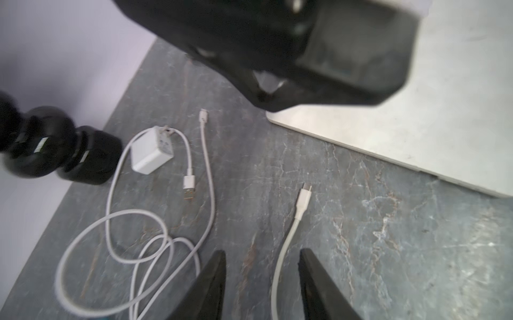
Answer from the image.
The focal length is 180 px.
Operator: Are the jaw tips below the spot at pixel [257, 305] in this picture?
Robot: No
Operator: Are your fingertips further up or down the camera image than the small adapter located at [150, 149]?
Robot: Down
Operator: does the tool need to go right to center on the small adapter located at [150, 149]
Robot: No
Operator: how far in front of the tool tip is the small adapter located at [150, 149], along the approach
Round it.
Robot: 17cm
